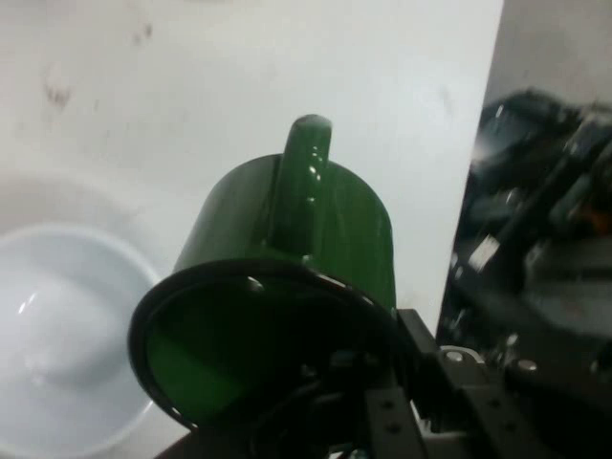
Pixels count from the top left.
Prompt: What's the as-the-crow-flies distance from the bowl near (67, 336) to the spot at (125, 185)? Answer in a sentence.
Response: The distance from the bowl near (67, 336) to the spot at (125, 185) is 12.0 cm.

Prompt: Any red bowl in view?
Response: No

Prompt: Judge whether the spot at (11, 259) lies more than 99 cm away from the camera.
Response: No

